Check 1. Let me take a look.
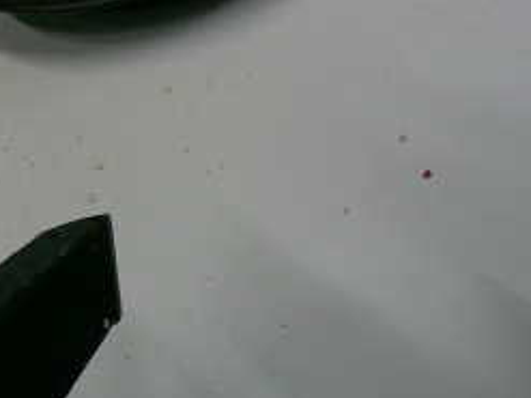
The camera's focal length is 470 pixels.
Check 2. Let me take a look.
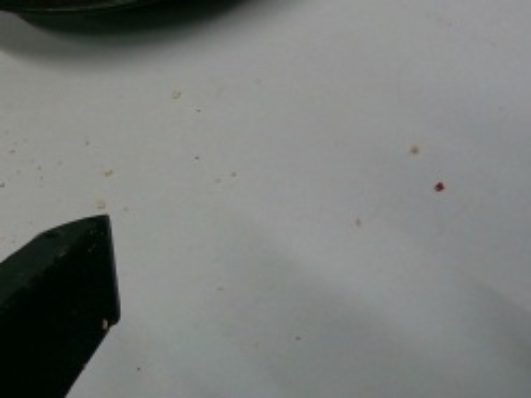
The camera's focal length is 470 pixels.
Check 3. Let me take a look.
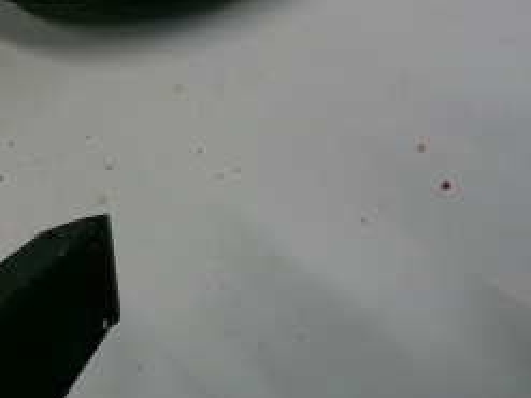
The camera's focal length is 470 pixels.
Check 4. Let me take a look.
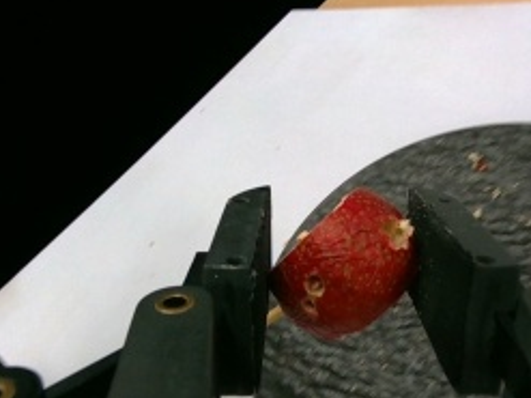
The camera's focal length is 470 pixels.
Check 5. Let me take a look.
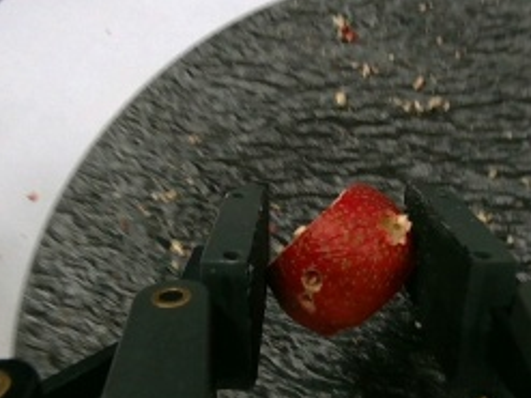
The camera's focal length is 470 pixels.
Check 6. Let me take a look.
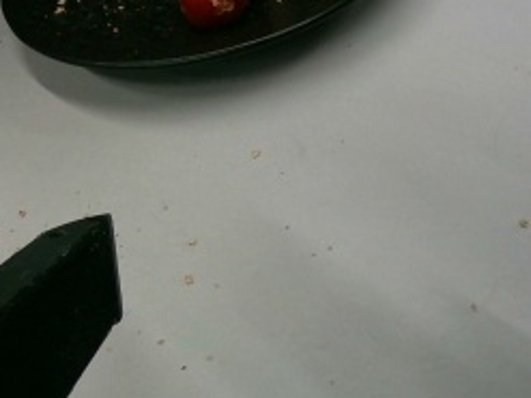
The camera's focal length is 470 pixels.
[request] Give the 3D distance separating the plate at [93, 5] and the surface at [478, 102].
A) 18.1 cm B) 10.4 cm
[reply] A)
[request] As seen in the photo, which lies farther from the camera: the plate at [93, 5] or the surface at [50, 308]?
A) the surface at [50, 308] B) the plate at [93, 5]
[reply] B)
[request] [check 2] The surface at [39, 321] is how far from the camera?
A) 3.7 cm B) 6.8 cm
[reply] B)
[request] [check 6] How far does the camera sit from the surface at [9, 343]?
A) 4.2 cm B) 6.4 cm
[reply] B)
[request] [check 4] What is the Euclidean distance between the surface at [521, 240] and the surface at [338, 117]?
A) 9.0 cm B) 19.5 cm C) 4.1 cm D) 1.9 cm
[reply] B)
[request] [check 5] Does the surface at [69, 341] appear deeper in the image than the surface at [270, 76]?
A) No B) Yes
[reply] A)
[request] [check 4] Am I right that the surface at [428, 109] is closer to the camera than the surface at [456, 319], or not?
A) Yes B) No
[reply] B)
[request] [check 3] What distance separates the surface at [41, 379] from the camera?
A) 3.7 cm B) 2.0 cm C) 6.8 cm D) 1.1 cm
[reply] C)
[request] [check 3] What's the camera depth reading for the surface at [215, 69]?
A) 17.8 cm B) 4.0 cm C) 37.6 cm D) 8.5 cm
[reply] A)
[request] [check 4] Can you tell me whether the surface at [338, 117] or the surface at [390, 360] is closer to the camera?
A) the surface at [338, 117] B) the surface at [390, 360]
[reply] B)
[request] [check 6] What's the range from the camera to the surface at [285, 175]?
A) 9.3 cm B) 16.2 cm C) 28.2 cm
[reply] B)
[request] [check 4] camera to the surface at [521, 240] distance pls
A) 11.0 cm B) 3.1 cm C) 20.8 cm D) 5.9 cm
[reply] C)
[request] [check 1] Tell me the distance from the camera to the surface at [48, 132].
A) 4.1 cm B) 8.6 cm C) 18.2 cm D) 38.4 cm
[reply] C)
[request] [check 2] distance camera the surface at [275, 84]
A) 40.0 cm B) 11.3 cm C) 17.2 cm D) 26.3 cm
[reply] C)
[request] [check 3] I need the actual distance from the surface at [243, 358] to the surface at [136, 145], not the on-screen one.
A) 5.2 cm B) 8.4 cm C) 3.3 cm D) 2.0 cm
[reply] B)
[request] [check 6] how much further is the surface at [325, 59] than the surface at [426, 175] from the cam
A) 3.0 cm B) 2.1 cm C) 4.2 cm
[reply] C)
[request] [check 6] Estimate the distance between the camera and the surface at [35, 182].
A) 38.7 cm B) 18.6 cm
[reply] B)
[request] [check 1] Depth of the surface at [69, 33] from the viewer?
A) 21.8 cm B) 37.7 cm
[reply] A)
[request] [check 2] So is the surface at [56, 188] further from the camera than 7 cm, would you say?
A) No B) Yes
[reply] B)
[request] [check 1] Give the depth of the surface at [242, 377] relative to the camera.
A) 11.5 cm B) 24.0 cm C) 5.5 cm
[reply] A)
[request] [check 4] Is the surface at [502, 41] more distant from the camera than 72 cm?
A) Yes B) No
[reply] B)
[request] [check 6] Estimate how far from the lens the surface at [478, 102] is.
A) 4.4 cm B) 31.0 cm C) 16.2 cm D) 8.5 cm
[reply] C)
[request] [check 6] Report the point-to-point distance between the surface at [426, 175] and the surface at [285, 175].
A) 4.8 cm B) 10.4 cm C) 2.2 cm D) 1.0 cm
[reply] A)
